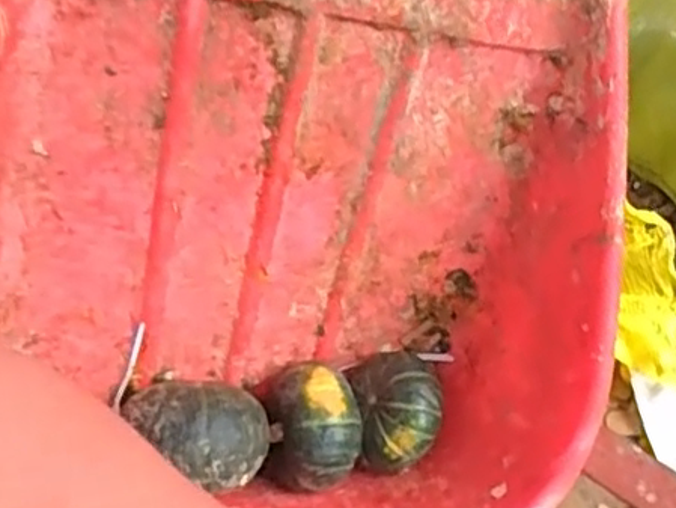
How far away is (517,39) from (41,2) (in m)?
0.305

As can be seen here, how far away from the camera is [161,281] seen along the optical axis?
681 mm

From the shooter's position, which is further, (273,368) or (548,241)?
(273,368)

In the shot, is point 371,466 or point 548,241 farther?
point 371,466

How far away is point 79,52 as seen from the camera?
0.555 meters

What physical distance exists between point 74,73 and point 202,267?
7.20 inches

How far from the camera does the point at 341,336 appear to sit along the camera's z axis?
0.758 m

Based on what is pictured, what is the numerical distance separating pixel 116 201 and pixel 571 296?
1.109 ft

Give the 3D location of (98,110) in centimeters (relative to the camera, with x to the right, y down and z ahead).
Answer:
(-15.7, -9.4, 58.4)

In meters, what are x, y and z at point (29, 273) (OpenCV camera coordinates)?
(-0.223, 0.014, 0.646)

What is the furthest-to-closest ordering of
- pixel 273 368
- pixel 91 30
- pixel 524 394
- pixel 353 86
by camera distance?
pixel 273 368, pixel 524 394, pixel 353 86, pixel 91 30

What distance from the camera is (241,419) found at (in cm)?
66.7

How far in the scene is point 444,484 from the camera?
2.282 feet

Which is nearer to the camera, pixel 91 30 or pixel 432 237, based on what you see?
pixel 91 30

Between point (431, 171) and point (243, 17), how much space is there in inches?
7.44

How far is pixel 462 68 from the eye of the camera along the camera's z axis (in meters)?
0.603

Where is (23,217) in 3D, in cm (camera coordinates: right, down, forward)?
(-21.6, -2.5, 61.4)

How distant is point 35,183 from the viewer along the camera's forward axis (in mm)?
600

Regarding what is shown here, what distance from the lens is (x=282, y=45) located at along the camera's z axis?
0.575m

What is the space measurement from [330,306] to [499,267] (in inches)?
5.80

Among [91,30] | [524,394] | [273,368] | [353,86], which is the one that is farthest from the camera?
[273,368]

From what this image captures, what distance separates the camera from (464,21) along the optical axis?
57.4cm

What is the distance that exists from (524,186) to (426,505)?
26.7 centimetres
